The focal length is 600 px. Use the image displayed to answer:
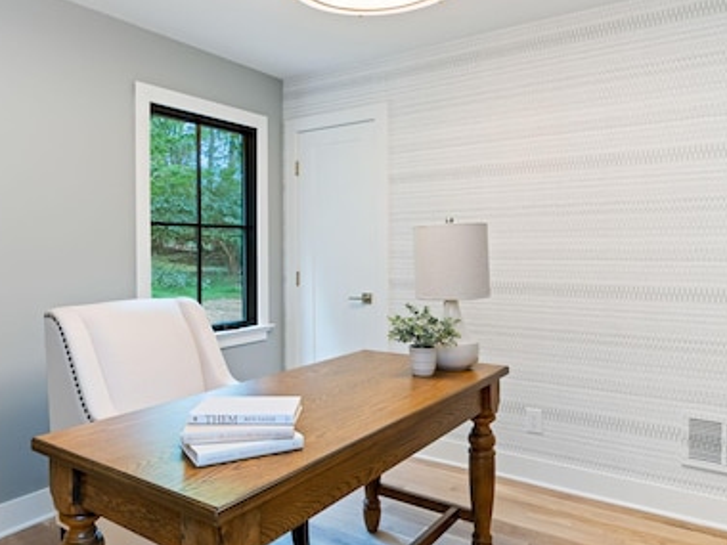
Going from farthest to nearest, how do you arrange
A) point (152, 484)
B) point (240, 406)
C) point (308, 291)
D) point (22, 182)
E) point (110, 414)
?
point (308, 291)
point (22, 182)
point (110, 414)
point (240, 406)
point (152, 484)

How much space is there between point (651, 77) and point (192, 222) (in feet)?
8.27

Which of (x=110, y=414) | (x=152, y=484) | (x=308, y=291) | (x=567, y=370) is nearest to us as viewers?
(x=152, y=484)

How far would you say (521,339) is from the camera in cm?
331

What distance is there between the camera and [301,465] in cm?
132

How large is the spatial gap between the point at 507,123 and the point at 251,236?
1743 millimetres

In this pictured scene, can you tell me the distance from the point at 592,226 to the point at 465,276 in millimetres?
1234

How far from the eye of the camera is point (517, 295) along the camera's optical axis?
3.31 metres

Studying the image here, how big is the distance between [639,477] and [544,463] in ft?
1.45

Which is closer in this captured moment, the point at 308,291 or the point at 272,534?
the point at 272,534

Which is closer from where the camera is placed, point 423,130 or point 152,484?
point 152,484

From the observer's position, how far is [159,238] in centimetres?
325

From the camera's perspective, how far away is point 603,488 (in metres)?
3.12

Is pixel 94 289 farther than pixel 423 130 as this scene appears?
No

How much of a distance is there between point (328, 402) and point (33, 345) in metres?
1.61

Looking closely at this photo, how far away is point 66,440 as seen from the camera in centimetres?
144

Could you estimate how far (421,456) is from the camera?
364 cm

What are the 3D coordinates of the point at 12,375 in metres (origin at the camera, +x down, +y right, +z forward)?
(0.46, -1.56, 2.54)

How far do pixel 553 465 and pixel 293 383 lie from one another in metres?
1.80

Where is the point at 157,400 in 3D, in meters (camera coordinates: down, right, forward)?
(0.49, -0.80, 2.26)

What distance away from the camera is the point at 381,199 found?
146 inches

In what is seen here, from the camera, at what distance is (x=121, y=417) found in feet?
5.42

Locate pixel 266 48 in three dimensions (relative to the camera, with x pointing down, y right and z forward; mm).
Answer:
(-1329, -578, 3416)
